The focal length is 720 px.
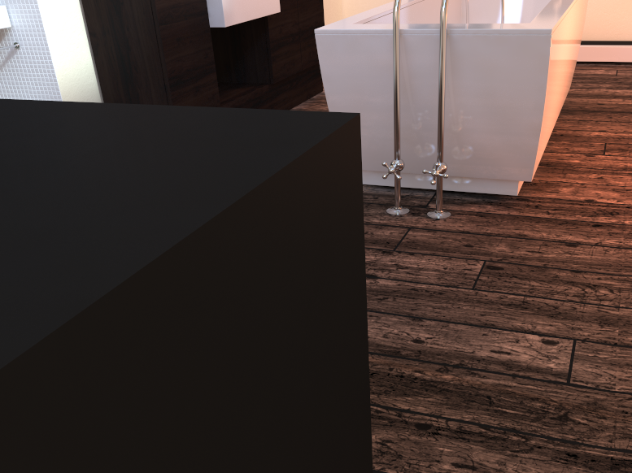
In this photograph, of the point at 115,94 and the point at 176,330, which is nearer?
the point at 176,330

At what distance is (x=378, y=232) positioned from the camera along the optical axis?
2.55m

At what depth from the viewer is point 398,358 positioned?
5.85 feet

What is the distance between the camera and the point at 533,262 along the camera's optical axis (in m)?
2.24

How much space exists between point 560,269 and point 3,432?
2029 mm

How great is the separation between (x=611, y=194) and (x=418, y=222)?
0.79 meters

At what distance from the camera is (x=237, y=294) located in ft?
2.01

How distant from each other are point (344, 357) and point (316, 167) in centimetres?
28

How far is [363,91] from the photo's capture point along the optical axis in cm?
265

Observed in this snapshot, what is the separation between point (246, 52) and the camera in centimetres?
410

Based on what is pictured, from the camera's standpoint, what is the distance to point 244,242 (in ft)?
2.01

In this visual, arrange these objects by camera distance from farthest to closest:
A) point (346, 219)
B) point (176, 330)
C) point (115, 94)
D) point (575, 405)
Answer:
point (115, 94)
point (575, 405)
point (346, 219)
point (176, 330)

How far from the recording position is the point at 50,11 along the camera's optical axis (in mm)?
3010

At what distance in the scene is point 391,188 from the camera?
2.98 m

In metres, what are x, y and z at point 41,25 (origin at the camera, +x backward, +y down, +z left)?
(-2.98, -0.85, 1.11)

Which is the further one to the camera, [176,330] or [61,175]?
[61,175]

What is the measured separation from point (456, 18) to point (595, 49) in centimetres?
158

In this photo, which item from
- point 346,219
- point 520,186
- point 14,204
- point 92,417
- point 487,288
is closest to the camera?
point 92,417

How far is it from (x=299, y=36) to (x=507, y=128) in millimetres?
2164

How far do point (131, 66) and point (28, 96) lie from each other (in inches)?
17.9

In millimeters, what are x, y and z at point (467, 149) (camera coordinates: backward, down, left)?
(-2666, -319, -558)

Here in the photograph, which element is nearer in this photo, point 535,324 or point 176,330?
point 176,330

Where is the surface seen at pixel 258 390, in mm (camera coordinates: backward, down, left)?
(-678, 146, 55)
